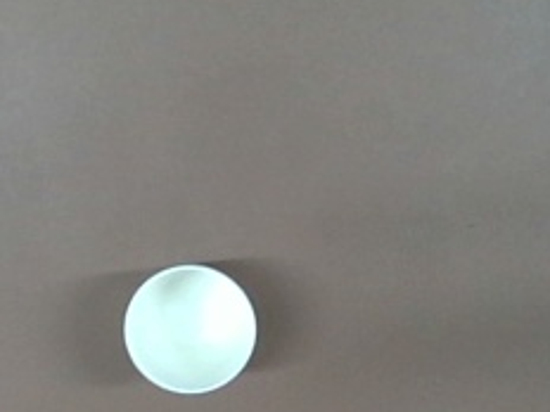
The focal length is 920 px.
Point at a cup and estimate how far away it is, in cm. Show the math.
Position in the image: (190, 323)
Edges: (124, 330), (254, 330)
Apparent size = 254 - 124 = 130 px
Real size ≈ 7.7 cm
Depth = focal length · real size / apparent size = 920 · 7.7 / 130 = 54.5 cm
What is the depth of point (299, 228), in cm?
61.3
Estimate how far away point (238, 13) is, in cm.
59.2
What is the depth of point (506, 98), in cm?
59.5
